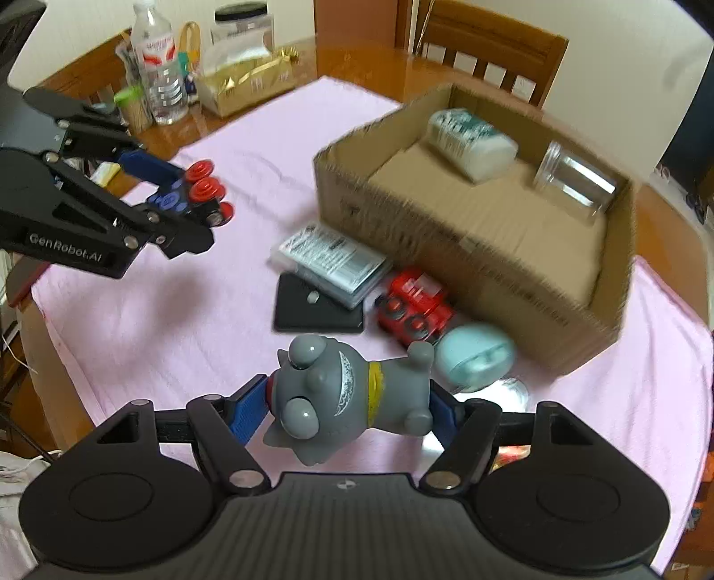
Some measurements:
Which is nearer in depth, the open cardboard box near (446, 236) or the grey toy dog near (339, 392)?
Looks like the grey toy dog.

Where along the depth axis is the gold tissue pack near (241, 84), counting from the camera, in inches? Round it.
Its depth is about 15 inches.

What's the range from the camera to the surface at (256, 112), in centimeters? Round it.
About 40 centimeters.

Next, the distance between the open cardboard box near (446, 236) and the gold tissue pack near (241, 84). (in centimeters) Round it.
~38 centimeters

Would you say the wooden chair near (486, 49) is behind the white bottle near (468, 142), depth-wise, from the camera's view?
Yes.

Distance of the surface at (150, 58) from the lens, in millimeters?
Estimated at 305 millimeters.

